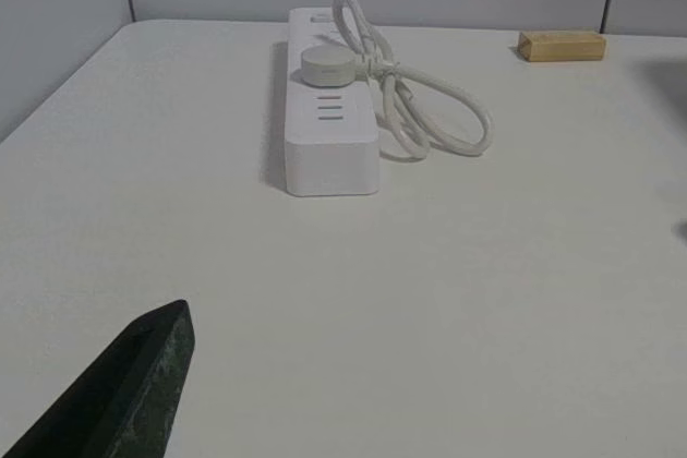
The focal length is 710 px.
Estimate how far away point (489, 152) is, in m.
0.417
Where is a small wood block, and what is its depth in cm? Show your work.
Position in the image: (544, 46)
Edge pixels: (518, 46), (605, 46)
Size in the image = 605 − 518 = 87 px
Actual size ≈ 6.6 cm
Distance = focal length × actual size ÷ size in the image = 710 × 6.6 ÷ 87 = 53.9 cm
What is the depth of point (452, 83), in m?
0.490
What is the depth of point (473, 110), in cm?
43.9
